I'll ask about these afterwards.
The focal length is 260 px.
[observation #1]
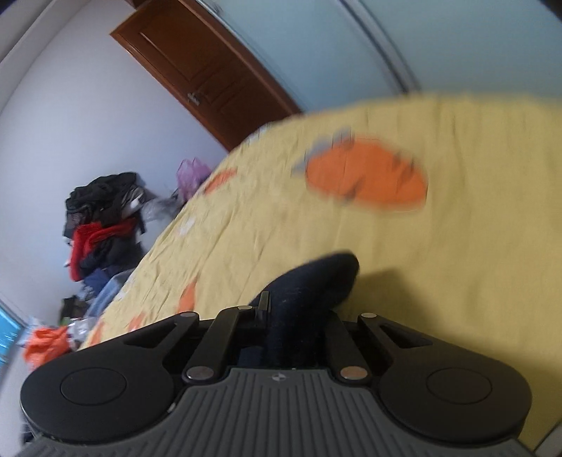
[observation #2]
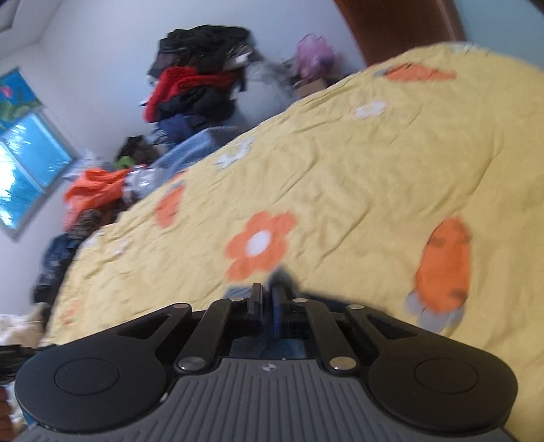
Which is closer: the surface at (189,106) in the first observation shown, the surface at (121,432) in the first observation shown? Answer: Comparing the surface at (189,106) in the first observation shown with the surface at (121,432) in the first observation shown, the nearer to the camera is the surface at (121,432) in the first observation shown.
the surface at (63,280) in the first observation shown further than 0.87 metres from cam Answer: Yes
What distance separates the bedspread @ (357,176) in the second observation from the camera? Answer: The bedspread @ (357,176) in the second observation is at a depth of 0.28 metres.
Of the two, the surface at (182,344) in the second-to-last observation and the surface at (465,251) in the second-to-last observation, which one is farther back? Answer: Of the surface at (182,344) in the second-to-last observation and the surface at (465,251) in the second-to-last observation, the camera is farther from the surface at (465,251) in the second-to-last observation.
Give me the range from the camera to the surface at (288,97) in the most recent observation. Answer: The z-distance from the camera to the surface at (288,97) in the most recent observation is 1.62 metres.
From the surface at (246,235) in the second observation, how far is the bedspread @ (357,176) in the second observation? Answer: The real-world distance between the surface at (246,235) in the second observation and the bedspread @ (357,176) in the second observation is approximately 0.15 metres.
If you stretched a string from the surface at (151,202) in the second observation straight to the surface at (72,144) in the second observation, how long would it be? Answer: Going straight from the surface at (151,202) in the second observation to the surface at (72,144) in the second observation covers 2.33 metres.
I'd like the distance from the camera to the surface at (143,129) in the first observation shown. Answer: Seen from the camera, the surface at (143,129) in the first observation shown lies at a depth of 2.01 metres.
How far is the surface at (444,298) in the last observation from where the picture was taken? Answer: The z-distance from the camera to the surface at (444,298) in the last observation is 0.14 metres.
